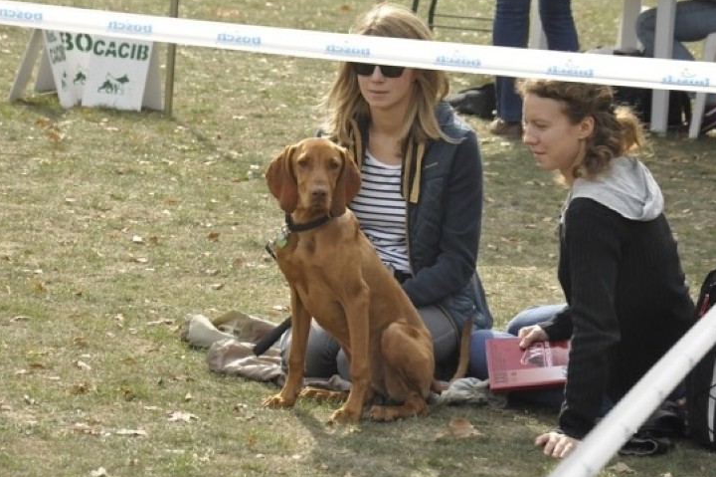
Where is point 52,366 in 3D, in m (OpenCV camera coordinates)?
(-1.11, 0.47, 10.92)

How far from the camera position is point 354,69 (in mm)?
10890

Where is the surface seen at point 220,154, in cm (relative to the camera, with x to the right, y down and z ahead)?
(-88, -53, 1913)

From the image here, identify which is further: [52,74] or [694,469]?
[52,74]

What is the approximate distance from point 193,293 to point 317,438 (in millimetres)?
3768

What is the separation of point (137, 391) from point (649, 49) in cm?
1135

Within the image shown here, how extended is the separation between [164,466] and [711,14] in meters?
12.7

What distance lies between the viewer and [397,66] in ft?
33.9

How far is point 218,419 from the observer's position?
1000 cm

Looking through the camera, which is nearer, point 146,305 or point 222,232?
point 146,305

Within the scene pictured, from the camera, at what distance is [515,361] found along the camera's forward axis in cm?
1063

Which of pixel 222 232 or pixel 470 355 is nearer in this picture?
pixel 470 355

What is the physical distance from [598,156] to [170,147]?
991 cm

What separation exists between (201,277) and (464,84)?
10339mm

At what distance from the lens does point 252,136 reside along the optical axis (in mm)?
20268

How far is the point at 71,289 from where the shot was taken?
42.9 ft

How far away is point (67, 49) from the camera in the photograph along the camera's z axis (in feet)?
67.8

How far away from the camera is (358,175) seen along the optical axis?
10.0m

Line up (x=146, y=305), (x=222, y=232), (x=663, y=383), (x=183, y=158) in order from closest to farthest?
(x=663, y=383)
(x=146, y=305)
(x=222, y=232)
(x=183, y=158)

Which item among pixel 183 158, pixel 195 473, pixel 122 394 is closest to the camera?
pixel 195 473

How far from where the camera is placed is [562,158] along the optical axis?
31.2 ft

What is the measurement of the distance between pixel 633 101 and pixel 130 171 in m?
4.47

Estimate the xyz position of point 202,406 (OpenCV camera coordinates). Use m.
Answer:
(-0.53, 0.58, 10.29)
